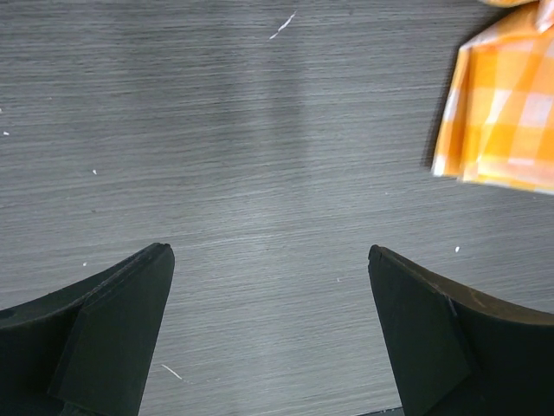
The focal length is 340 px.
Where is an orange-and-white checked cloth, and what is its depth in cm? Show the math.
Position in the image: (495, 140)
Endpoints: (493, 25), (493, 184)
Apparent size = 184 - 25 = 159 px
Real size: about 12.2 cm
Depth = focal length * real size / apparent size = 340 * 12.2 / 159 = 26.1 cm
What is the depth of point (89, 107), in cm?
21.7
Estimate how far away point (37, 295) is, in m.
0.26
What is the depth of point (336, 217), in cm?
27.6
